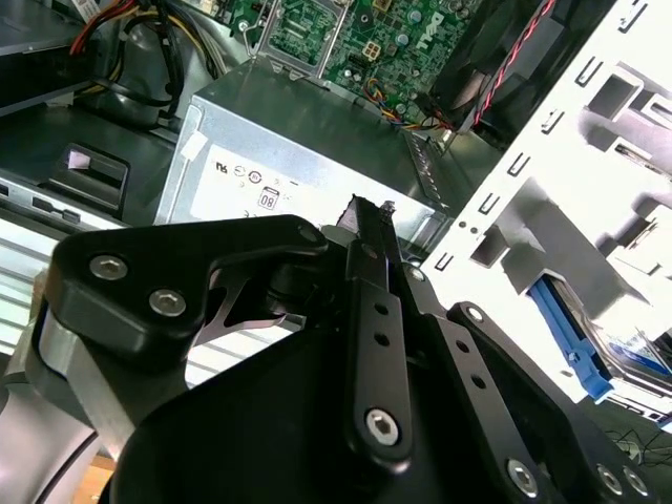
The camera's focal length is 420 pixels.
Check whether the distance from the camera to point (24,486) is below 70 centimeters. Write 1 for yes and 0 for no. 1
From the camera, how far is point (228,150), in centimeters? 20.2
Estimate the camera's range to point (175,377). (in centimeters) 7.2
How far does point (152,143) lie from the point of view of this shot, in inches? 13.4
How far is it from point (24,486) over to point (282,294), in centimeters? 40.3
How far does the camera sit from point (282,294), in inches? 4.3
